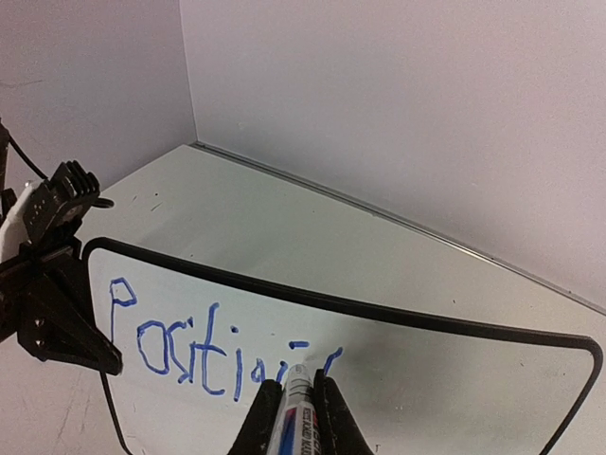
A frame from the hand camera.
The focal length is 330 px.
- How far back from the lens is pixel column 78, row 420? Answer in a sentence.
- Pixel column 78, row 420 appears at a camera distance of 10.1 in.
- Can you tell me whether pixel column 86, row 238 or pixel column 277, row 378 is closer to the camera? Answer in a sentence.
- Between pixel column 86, row 238 and pixel column 277, row 378, the lens is nearest to pixel column 277, row 378.
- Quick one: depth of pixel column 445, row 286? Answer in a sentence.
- In camera coordinates, pixel column 445, row 286 has a depth of 15.9 in.
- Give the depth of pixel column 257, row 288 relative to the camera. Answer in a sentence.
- The camera's distance to pixel column 257, row 288 comes out to 5.8 in.
